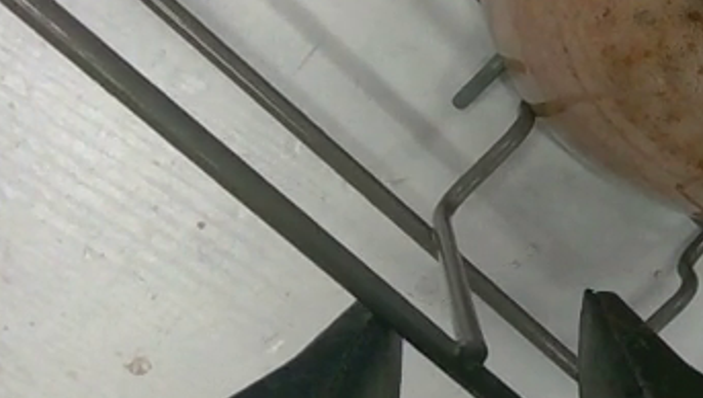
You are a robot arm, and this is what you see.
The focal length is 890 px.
Depth to the surface at (273,152), please. Answer in inches. Digits only.
8.4

From the camera, how far is the surface at (515,138) (inches)? Digits only.
8.3

What's the range from the camera to the surface at (404,224) (inches)? Digits only.
8.5

